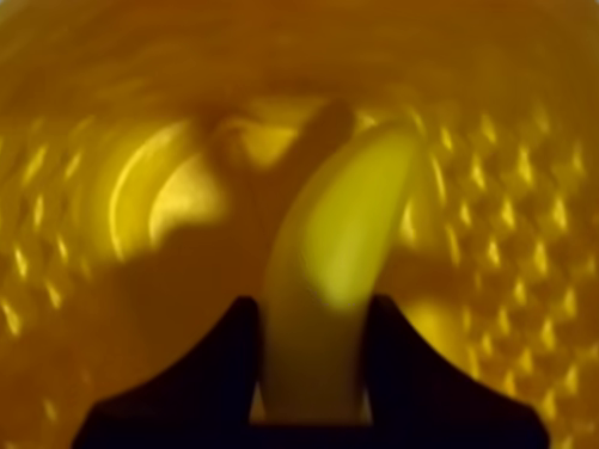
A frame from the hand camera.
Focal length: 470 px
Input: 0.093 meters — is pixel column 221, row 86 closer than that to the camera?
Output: no
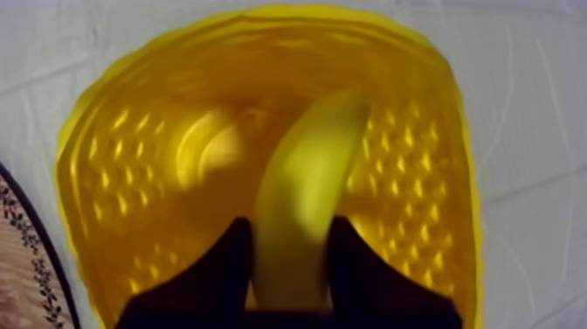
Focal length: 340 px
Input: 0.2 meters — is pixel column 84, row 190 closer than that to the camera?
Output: yes
